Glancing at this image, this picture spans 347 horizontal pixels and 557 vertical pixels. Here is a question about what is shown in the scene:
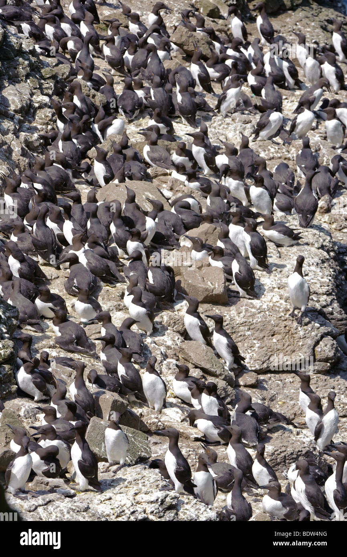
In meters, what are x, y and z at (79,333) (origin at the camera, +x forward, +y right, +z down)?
(10.23, -1.32, 0.78)

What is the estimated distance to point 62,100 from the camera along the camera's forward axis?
658 inches

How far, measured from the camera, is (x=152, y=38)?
1991 centimetres

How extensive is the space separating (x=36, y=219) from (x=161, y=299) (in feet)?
8.75

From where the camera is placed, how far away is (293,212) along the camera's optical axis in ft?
48.9

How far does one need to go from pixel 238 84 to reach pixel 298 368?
8531 mm

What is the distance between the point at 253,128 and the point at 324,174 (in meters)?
2.35

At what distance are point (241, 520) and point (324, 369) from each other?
4.61m

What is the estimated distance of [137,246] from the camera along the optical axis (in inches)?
485

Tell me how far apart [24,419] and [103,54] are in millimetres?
13497

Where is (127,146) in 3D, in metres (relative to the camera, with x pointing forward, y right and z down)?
(15.26, -0.97, -2.75)

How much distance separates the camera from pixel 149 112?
17594mm

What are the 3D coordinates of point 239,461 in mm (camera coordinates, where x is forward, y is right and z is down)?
(9133, 825, 2290)

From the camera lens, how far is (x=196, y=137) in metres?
15.5

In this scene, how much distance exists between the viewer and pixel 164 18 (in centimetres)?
2200

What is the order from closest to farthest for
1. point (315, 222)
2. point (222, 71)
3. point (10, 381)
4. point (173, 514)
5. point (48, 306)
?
point (173, 514) → point (10, 381) → point (48, 306) → point (315, 222) → point (222, 71)

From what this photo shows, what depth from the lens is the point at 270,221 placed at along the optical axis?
43.7 ft

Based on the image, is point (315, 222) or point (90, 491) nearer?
point (90, 491)

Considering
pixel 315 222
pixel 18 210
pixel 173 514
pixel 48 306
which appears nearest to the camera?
pixel 173 514

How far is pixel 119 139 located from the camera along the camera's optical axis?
15.7 metres

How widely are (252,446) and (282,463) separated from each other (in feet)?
1.70

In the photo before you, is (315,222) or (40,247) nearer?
(40,247)
